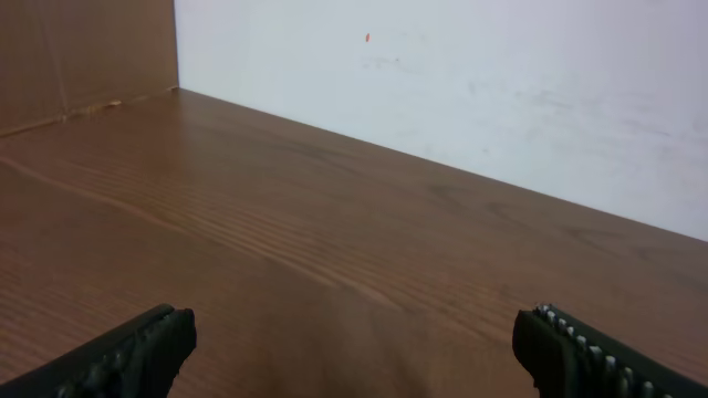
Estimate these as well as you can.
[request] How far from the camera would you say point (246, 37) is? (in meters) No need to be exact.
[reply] about 0.61 m
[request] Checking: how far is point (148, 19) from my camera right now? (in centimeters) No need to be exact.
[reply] about 58 cm
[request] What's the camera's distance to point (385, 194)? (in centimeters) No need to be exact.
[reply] about 49 cm
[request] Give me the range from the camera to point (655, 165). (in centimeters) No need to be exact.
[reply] about 53 cm
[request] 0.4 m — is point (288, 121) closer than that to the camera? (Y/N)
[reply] N
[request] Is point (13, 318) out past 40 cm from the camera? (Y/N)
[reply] N
